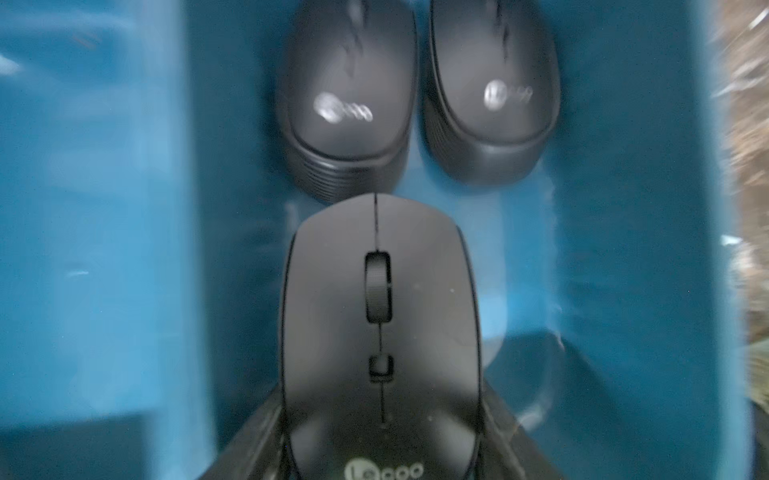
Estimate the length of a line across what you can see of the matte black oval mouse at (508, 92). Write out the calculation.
Physical span ≈ 6.1 cm
Edges: (427, 92), (560, 92)
Span in pixels = 560 - 427 = 133 px
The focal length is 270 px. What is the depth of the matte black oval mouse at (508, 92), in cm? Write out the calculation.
Depth = focal length · physical span / span in pixels = 270 · 6.1 / 133 = 12.4 cm
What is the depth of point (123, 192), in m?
0.120
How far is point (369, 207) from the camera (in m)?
0.077
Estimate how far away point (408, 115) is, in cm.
11.2
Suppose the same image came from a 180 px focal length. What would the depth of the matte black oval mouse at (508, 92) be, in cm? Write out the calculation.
Depth = focal length · physical span / span in pixels = 180 · 6.1 / 133 = 8.3 cm
